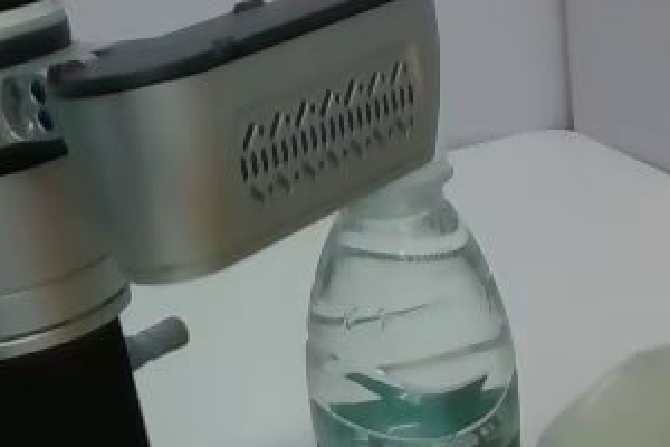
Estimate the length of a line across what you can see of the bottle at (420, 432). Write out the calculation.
Actual span ~ 5.6 cm
Edges: (317, 444), (517, 422)
Span in the image = sqrt((517 - 317)**2 + (444 - 422)**2) = 201 px
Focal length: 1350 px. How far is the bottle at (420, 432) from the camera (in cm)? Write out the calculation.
Distance = focal length * actual span / span in the image = 1350 * 5.6 / 201 = 37.6 cm
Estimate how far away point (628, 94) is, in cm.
78.2
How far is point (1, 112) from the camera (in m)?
0.288
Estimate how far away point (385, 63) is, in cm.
30.1
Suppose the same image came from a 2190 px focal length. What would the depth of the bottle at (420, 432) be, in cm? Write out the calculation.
Distance = focal length * actual span / span in the image = 2190 * 5.6 / 201 = 61.0 cm
